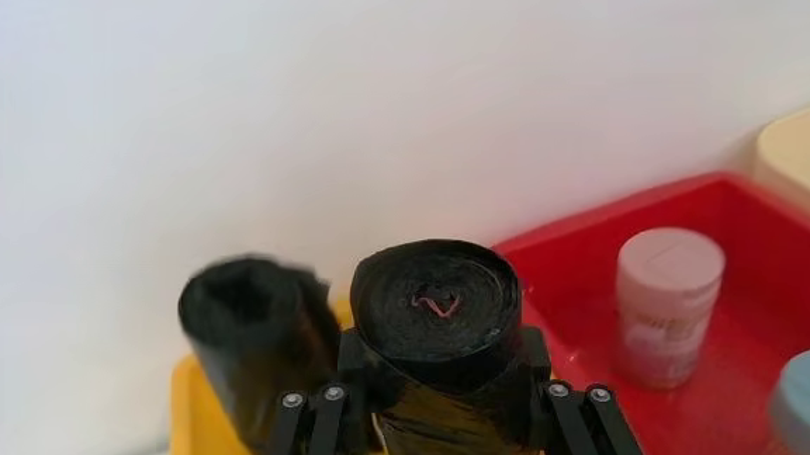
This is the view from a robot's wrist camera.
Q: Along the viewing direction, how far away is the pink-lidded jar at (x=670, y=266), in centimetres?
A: 28.6 centimetres
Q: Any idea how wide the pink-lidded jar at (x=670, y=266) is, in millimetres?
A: 49 millimetres
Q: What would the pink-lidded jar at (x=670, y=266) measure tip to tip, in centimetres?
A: 9.3 centimetres
